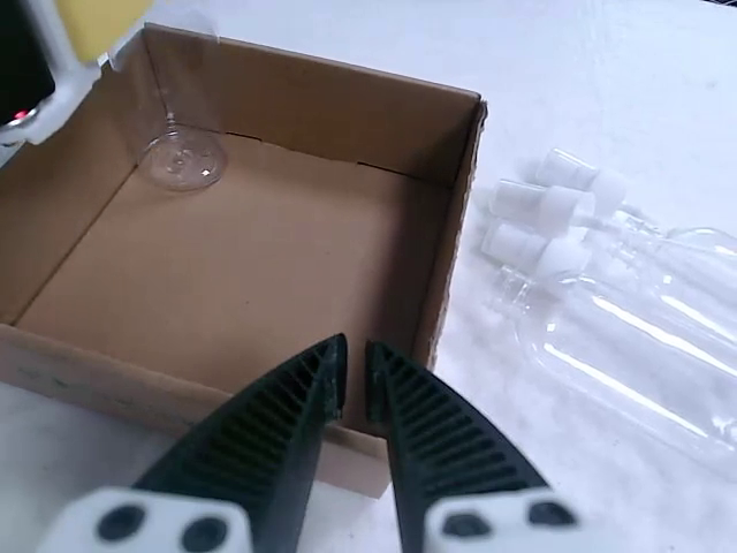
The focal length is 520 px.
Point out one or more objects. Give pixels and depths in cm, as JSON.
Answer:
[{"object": "box", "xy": [255, 271], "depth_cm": 22.0}]

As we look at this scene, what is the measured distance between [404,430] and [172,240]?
6.40 inches

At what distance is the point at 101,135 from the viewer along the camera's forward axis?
0.22 m

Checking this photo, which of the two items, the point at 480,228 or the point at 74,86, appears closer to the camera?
the point at 74,86

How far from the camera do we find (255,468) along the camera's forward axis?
89 millimetres

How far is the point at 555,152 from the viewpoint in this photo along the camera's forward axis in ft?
0.84

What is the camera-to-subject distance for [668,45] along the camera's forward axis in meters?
0.34

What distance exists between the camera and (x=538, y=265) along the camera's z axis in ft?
0.70

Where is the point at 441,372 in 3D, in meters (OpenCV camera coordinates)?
(0.024, 0.037, 0.202)

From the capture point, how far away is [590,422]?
0.642 feet

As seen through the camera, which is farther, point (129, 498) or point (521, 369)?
point (521, 369)

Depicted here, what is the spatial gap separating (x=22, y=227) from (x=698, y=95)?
0.36 meters

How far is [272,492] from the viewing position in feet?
0.27

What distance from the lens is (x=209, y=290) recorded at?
0.21 m

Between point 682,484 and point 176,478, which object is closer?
point 176,478

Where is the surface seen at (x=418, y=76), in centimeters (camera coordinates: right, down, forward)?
(2.3, -11.7, 30.3)

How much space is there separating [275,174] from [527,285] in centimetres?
12.9

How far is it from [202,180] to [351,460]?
160 millimetres
